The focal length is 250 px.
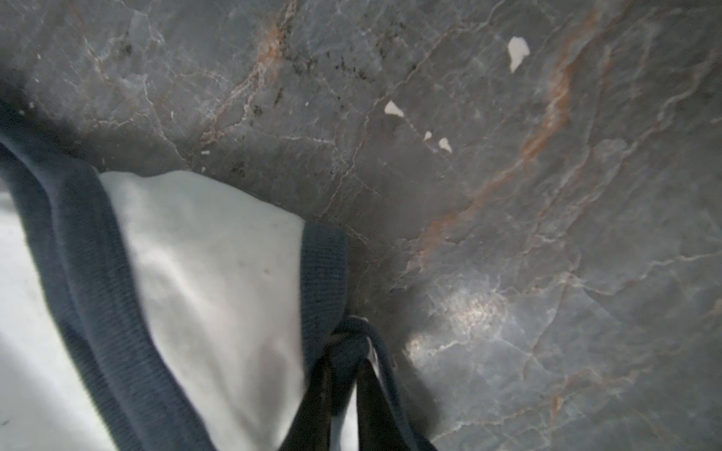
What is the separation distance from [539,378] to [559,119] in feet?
0.330

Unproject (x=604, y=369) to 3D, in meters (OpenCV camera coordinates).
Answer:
(0.107, 0.056, 0.105)

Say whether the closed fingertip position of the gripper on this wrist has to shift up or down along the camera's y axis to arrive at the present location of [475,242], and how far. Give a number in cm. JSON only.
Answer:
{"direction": "up", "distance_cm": 4.4}

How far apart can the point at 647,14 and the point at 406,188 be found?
0.095 m

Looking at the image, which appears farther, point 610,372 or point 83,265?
point 610,372

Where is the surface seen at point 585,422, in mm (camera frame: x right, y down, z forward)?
(103, 80, 109)

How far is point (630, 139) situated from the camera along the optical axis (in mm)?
92

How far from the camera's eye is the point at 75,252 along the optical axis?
3.08 inches

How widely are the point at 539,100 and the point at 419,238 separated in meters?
0.065

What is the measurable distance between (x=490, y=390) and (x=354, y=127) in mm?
124

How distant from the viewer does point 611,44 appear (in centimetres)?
8.8

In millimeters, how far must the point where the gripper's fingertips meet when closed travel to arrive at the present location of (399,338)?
33

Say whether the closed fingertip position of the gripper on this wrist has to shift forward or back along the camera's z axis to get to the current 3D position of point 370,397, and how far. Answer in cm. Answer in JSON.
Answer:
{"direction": "back", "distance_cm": 2.3}

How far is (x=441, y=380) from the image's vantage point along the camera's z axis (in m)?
0.116

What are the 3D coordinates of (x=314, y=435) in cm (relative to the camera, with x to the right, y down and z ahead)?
(-0.8, 4.7, 6.0)

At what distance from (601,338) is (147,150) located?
0.704ft

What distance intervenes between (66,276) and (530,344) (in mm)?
171

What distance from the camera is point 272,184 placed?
0.114m

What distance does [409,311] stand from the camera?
0.113 m

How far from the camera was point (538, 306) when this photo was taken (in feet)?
0.345

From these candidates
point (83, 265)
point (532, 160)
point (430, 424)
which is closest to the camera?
point (83, 265)

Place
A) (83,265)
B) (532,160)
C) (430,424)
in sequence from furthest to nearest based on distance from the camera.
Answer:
(430,424)
(532,160)
(83,265)

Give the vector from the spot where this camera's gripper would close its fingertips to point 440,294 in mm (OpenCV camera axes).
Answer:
(42, -22, 16)

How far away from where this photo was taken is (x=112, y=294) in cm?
7.6

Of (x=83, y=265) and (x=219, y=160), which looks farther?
(x=219, y=160)

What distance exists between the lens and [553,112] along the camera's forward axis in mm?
94
